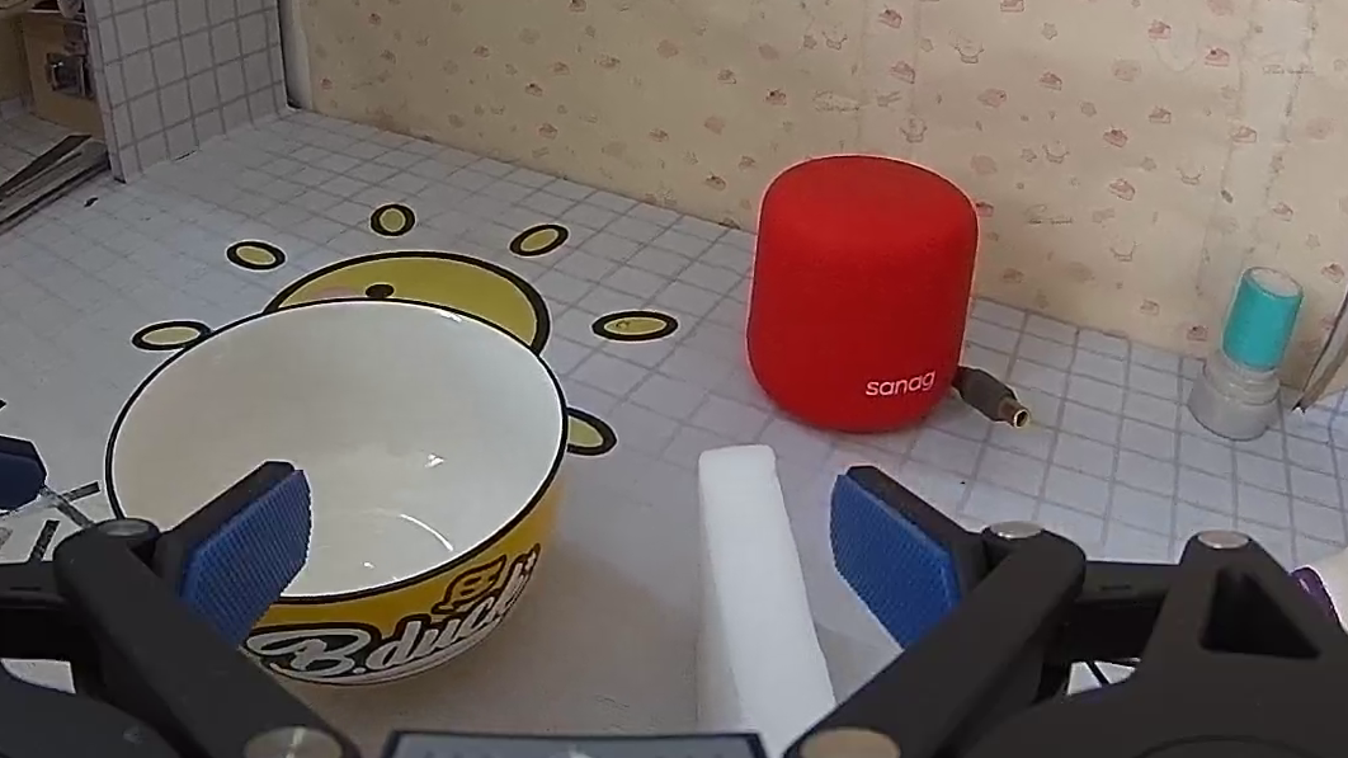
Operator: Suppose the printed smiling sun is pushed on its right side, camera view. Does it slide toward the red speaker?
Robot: No
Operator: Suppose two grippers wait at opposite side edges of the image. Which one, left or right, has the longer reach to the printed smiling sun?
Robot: Right
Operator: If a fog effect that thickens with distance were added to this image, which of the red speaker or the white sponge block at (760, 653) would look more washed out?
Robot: The red speaker
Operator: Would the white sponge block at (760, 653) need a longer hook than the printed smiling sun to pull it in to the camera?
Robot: No
